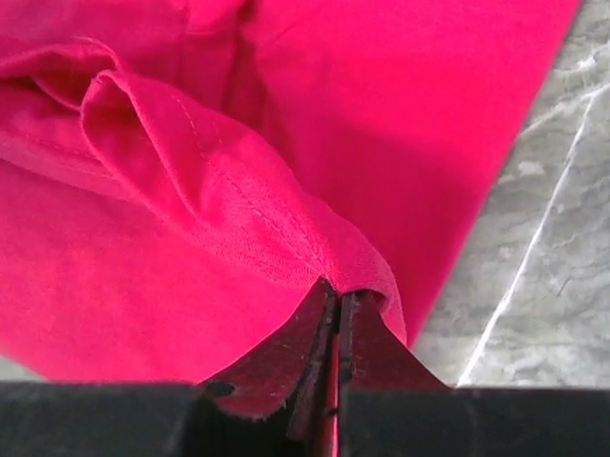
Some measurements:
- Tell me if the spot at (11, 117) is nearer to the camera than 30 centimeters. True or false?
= True
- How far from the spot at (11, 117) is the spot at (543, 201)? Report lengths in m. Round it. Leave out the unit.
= 0.20
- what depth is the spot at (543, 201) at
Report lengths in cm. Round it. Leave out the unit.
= 20
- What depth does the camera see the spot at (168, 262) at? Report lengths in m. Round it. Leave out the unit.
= 0.23
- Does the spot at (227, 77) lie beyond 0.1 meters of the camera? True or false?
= True
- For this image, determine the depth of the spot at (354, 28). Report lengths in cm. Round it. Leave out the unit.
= 19
